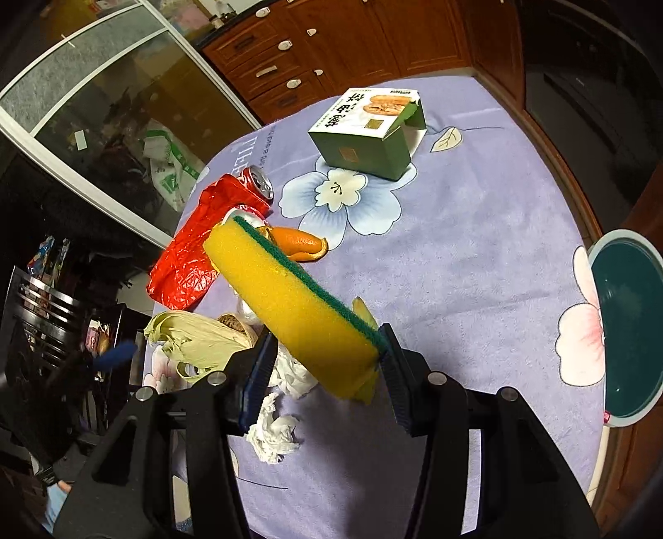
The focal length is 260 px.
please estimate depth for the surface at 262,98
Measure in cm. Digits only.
113.6
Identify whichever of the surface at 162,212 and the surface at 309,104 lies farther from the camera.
surface at 162,212
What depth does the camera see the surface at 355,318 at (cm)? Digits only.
10.7
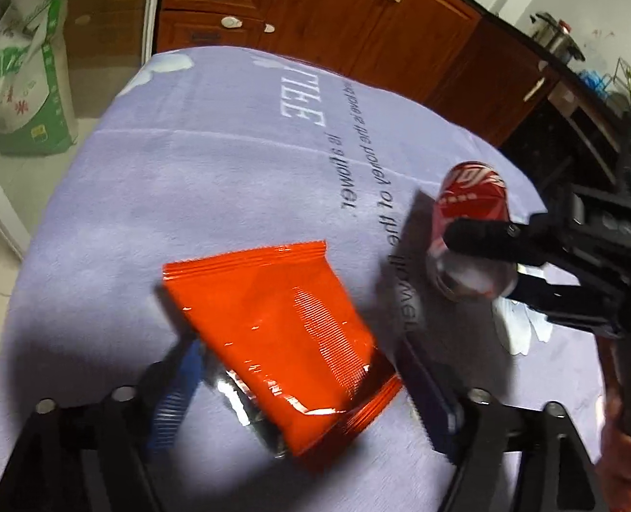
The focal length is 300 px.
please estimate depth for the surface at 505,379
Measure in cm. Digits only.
17.1
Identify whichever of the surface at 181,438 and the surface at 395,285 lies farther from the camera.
surface at 395,285
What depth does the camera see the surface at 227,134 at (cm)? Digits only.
18.2
